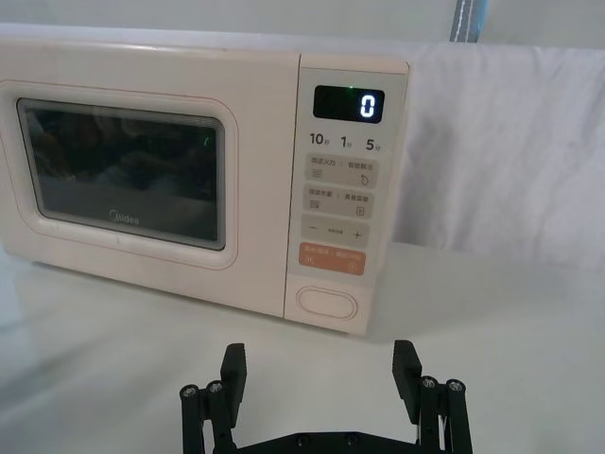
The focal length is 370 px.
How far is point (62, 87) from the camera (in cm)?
33.2
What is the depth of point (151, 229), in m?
0.375
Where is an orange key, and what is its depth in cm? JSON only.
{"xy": [333, 258], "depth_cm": 32.7}
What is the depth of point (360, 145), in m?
0.287
